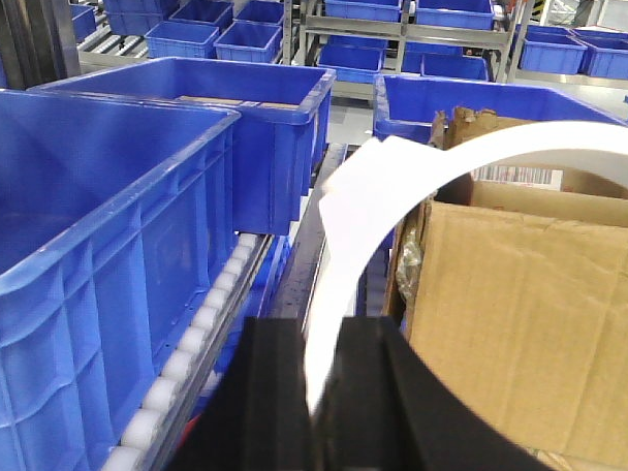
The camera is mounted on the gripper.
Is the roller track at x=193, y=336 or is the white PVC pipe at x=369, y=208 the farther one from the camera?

the roller track

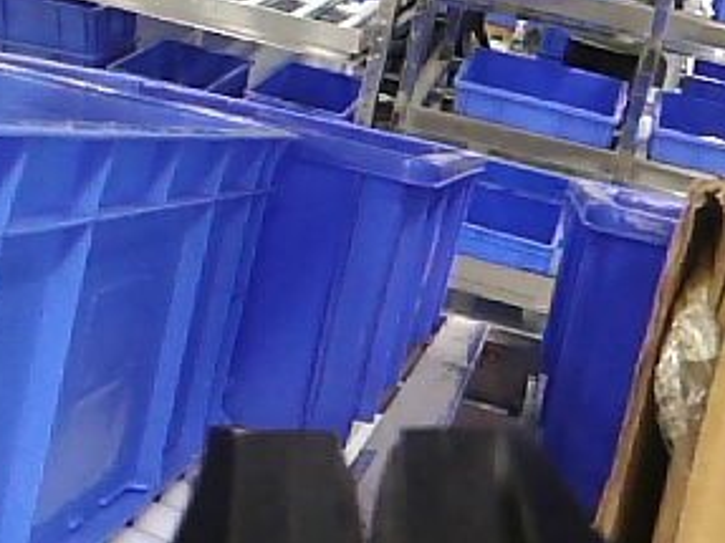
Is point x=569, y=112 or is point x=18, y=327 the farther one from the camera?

point x=569, y=112

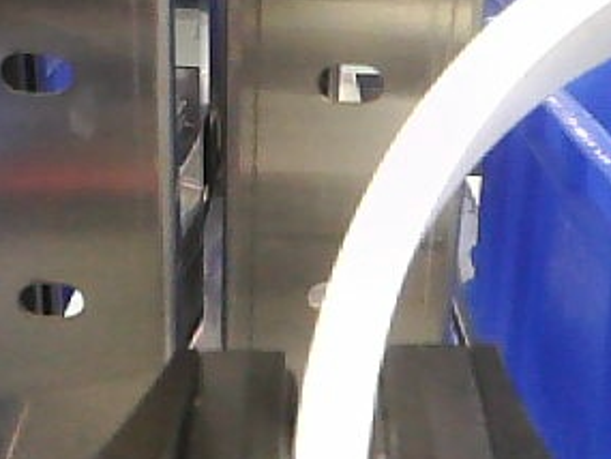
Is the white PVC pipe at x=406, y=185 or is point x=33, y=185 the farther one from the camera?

point x=33, y=185

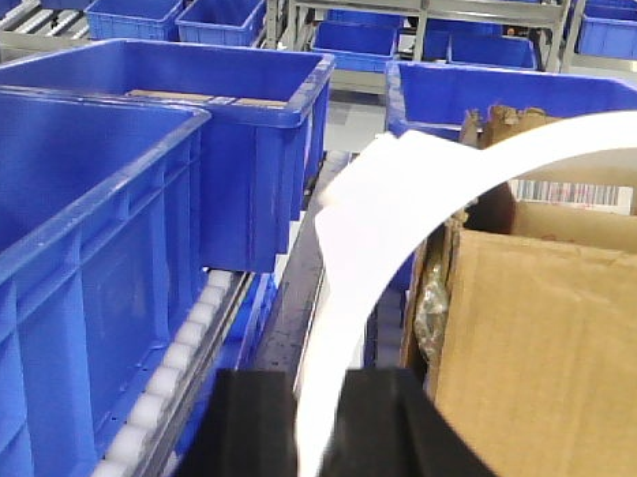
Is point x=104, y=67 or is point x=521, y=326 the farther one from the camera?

point x=104, y=67

